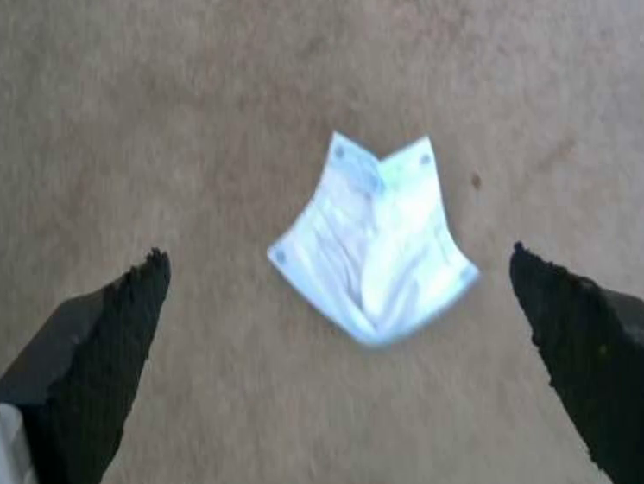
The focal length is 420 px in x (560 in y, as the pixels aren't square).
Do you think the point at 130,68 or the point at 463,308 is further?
the point at 130,68

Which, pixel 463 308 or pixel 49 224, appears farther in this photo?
pixel 49 224

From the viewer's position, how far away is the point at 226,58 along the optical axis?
14.21 inches

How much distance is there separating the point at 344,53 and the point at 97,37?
0.24m

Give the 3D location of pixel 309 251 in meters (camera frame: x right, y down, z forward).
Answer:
(-0.009, 0.005, 0.312)

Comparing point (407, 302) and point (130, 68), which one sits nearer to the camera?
point (407, 302)

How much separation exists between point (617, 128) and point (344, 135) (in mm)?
183

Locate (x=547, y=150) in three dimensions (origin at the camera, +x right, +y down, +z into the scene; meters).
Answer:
(0.154, -0.046, 0.292)

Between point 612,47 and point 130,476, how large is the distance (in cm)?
42.5

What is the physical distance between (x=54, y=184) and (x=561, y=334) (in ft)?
1.39

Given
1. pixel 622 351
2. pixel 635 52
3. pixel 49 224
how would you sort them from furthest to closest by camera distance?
1. pixel 49 224
2. pixel 635 52
3. pixel 622 351

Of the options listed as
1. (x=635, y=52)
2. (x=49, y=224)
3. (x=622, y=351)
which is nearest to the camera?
(x=622, y=351)

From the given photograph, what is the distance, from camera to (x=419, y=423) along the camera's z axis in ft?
0.94

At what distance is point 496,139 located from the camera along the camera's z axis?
30.1 cm

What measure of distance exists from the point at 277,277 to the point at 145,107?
6.80 inches

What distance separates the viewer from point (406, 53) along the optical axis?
325 millimetres

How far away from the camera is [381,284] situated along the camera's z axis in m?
0.30

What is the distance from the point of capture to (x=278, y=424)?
30.7cm

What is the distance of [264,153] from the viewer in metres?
0.34

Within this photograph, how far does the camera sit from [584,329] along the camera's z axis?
0.321 ft

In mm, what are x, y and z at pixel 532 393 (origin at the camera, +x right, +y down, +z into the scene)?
(137, 74, 273)

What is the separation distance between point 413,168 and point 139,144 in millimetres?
237

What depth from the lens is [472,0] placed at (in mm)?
319
